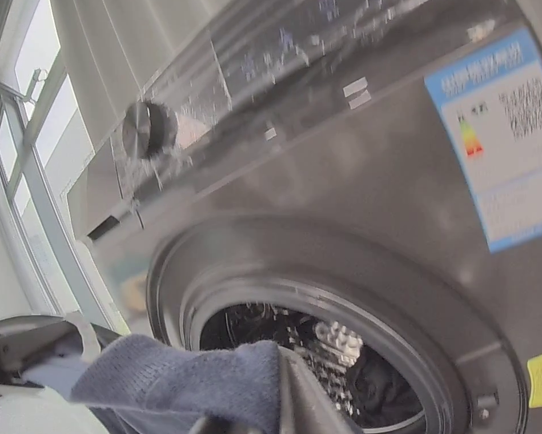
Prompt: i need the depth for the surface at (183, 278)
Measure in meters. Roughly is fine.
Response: The depth is 0.33 m.

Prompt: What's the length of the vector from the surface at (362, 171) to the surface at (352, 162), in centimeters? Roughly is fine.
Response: Just about 1 cm.

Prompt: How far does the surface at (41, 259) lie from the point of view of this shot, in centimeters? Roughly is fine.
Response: 261 cm from the camera.

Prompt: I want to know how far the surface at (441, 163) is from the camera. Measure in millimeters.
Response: 156 mm or so.

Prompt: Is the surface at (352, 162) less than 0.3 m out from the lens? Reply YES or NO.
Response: YES

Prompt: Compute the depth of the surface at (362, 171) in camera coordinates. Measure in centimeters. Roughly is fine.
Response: Roughly 18 cm from the viewpoint.

